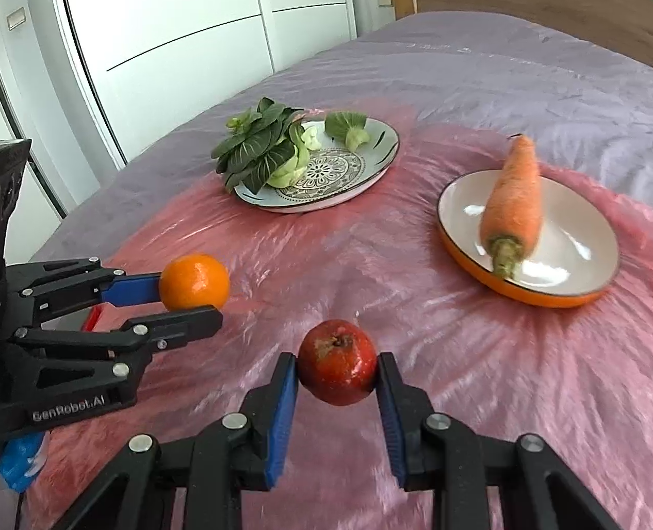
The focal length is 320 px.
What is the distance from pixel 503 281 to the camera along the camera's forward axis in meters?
0.186

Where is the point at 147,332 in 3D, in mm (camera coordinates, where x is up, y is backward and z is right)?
(-30, -126, -82)

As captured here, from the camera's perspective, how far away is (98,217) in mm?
382

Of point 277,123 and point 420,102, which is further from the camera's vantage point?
point 420,102

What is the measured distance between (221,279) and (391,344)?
0.353ft

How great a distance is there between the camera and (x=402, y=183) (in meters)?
0.305

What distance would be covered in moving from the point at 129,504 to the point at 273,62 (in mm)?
1364

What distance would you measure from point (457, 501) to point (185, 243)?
0.975 feet

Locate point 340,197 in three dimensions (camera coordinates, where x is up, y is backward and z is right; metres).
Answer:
(0.062, -0.287, 0.013)

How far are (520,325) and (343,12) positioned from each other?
1.727 m

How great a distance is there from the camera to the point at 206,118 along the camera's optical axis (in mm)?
551

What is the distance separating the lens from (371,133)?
1.213ft

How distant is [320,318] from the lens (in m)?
0.209

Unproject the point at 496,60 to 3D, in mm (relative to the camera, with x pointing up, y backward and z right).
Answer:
(542, -614, 438)

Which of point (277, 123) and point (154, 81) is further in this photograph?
point (154, 81)

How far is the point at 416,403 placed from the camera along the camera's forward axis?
3.29 inches

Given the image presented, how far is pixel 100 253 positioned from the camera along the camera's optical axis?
31.5 centimetres

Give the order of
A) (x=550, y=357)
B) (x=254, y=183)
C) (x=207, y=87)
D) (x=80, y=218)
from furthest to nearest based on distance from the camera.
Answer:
(x=207, y=87) > (x=80, y=218) > (x=254, y=183) > (x=550, y=357)

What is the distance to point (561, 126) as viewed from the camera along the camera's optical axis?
353mm

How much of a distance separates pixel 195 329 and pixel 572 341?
227 millimetres

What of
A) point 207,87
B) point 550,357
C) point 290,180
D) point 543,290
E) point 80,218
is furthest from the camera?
point 207,87

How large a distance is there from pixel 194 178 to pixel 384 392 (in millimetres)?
373

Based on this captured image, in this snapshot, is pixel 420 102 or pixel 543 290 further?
pixel 420 102
